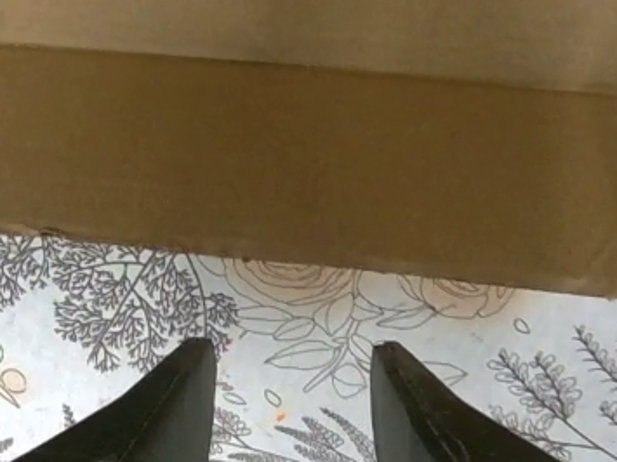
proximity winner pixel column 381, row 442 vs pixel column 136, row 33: Pixel column 381, row 442.
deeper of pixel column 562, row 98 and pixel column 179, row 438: Pixel column 562, row 98.
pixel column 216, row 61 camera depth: 17 cm.
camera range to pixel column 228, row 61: 17 cm.
